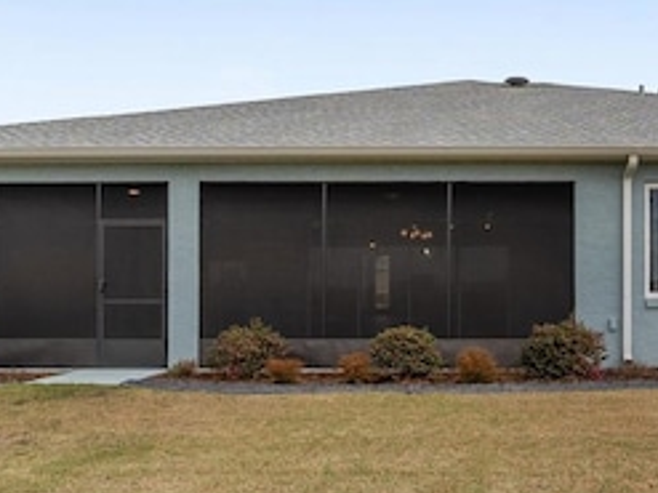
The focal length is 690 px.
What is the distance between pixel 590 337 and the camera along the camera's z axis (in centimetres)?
888

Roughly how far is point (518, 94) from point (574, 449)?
964 centimetres

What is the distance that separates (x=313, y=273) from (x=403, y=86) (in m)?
5.86

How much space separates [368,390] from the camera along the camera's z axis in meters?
8.59

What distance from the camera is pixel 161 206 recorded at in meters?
11.5

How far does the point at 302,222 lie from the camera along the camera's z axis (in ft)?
36.0

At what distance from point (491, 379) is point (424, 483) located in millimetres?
4005

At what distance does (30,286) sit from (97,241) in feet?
4.00

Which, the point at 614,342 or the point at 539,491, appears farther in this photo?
the point at 614,342

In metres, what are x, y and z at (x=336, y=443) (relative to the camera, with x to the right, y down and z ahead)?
(0.12, 1.81, 6.35)

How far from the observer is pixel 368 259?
35.0ft

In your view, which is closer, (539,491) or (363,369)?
(539,491)

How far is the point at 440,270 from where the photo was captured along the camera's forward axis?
10.4 m

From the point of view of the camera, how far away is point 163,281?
11383 millimetres

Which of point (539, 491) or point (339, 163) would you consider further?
point (339, 163)

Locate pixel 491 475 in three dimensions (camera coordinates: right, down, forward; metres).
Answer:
(1.29, 1.80, 5.19)

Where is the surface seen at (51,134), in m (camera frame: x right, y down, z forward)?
(-4.12, -1.69, 12.17)

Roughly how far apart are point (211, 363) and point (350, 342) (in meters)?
1.98

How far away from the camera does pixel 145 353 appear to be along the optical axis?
1137cm

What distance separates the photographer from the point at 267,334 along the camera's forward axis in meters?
10.2

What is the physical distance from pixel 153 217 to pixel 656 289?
25.4 ft
